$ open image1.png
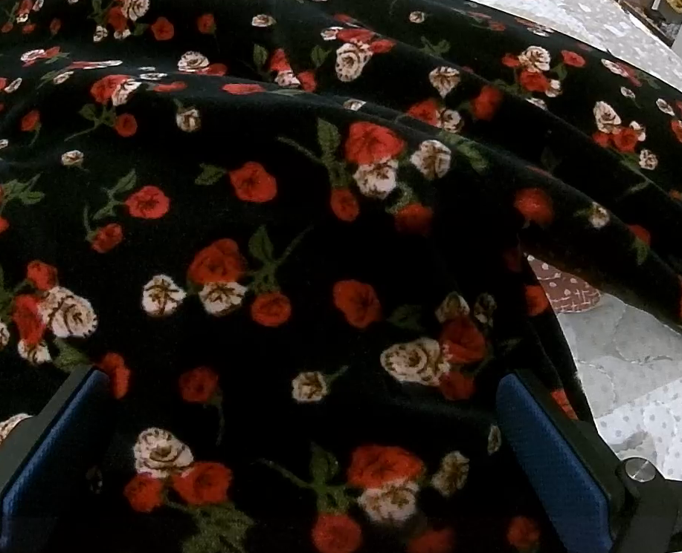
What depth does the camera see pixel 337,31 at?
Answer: 0.160 m
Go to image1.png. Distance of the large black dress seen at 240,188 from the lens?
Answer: 0.130 m
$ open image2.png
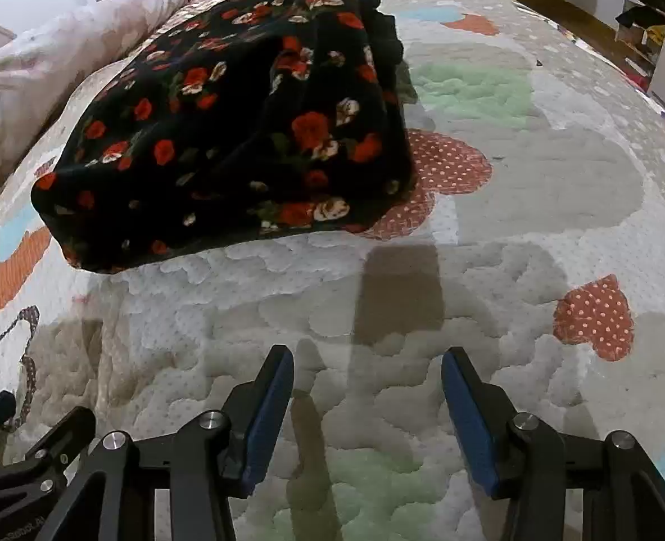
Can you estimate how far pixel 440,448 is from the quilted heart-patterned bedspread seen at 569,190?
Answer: 0.156 m
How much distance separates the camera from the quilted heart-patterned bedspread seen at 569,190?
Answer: 0.160 m
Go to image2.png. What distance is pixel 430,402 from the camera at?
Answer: 0.122 m
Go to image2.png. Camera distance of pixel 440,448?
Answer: 0.112 m
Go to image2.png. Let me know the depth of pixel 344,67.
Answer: 0.120 m
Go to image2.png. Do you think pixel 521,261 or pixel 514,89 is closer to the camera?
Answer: pixel 521,261
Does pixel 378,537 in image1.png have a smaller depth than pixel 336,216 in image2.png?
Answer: yes
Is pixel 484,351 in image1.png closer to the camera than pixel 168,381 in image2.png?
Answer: yes
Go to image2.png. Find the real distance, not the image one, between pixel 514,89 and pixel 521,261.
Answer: 0.170 m
